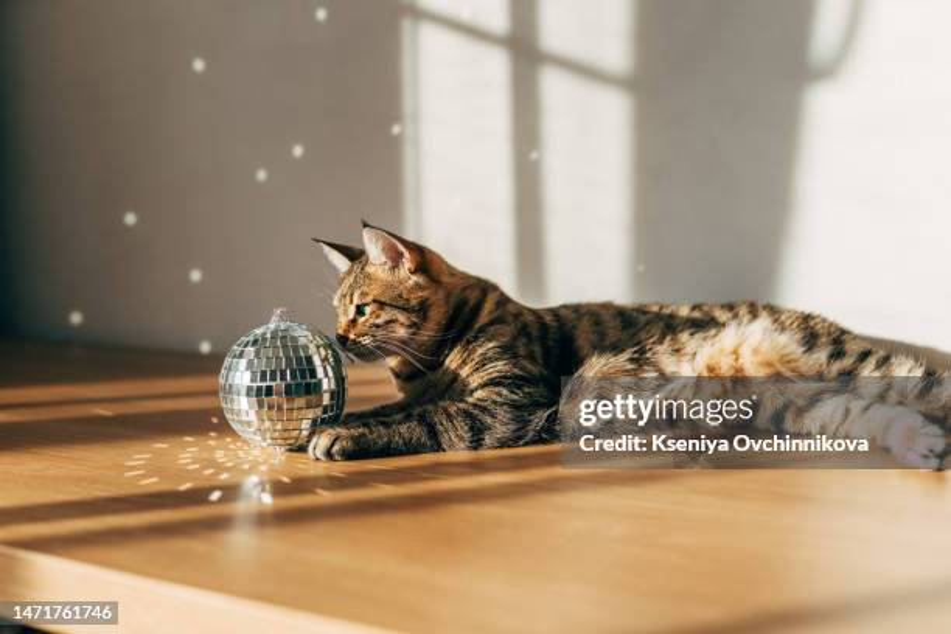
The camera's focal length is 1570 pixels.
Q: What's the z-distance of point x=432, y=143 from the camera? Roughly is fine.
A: 139 centimetres, roughly.
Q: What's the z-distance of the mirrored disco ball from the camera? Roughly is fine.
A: 96 centimetres, roughly.
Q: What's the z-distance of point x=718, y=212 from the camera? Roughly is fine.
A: 123 centimetres, roughly.
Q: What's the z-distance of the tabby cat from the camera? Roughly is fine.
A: 106 centimetres, roughly.
